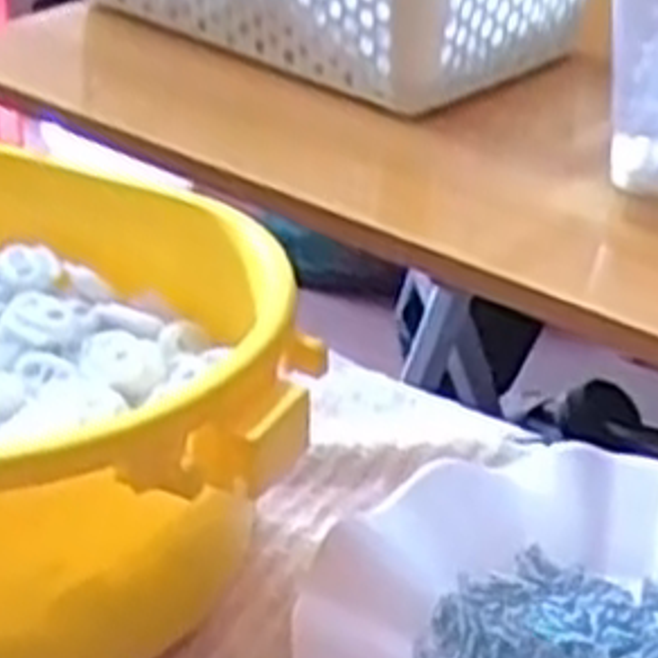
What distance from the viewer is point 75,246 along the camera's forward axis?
1.637 feet

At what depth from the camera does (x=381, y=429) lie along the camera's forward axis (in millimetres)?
549

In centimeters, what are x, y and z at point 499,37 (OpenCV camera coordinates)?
(9.4, -15.9, 82.8)

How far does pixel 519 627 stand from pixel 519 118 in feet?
1.44

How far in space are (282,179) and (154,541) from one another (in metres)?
0.38

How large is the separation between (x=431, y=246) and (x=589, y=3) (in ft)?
0.81

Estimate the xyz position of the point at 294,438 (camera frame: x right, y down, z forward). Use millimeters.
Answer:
(-9, 29, 395)

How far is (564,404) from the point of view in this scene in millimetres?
1380

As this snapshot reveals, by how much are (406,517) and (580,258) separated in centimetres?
26.2

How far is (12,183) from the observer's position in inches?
19.46

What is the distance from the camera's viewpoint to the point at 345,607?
0.44 metres

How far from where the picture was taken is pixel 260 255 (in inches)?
17.74

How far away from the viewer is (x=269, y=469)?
0.39m

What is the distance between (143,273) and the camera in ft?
1.61

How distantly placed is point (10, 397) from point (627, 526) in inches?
7.86

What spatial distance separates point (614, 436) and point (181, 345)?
3.239ft

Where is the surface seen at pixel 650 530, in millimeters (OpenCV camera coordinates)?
(106, 66, 481)

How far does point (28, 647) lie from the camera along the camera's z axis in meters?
0.39
